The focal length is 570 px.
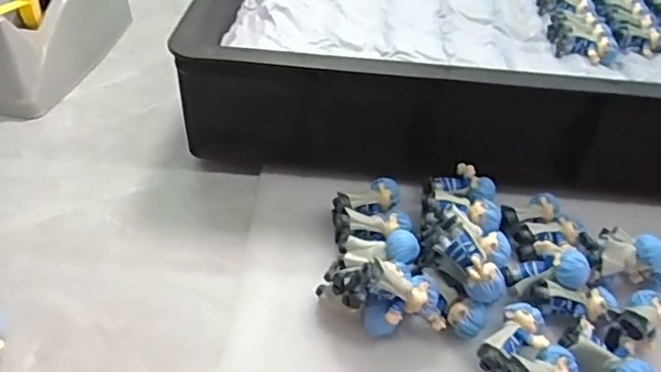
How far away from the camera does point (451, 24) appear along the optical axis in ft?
2.06

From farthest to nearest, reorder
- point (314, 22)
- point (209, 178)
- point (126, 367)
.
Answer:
point (314, 22)
point (209, 178)
point (126, 367)

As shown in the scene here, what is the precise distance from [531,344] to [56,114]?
48.7 centimetres

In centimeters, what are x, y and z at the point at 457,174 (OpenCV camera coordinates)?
(11.3, -1.1, 50.4)

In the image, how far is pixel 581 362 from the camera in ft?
1.29

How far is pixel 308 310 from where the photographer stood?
0.43 meters

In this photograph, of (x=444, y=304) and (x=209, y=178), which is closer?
(x=444, y=304)

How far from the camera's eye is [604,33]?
0.59 meters

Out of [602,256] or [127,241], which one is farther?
[127,241]

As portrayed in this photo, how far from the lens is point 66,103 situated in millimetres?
598

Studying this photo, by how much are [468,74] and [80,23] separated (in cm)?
43.5

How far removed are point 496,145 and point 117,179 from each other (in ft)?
1.11

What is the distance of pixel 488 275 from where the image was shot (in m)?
0.40

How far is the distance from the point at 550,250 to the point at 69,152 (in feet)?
1.42

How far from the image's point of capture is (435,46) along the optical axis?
1.941 ft

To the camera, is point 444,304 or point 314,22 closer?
point 444,304

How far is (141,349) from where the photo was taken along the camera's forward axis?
41.5 centimetres

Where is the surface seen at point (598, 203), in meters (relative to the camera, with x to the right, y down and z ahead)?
(0.244, 0.016, 0.508)

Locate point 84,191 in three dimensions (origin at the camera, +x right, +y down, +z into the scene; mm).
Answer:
(-214, 3, 516)

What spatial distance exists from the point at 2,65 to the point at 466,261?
1.503 feet

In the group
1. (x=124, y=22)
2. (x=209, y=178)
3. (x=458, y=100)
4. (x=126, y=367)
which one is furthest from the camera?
(x=124, y=22)

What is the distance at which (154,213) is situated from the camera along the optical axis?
1.650 feet

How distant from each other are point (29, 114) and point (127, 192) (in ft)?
0.49
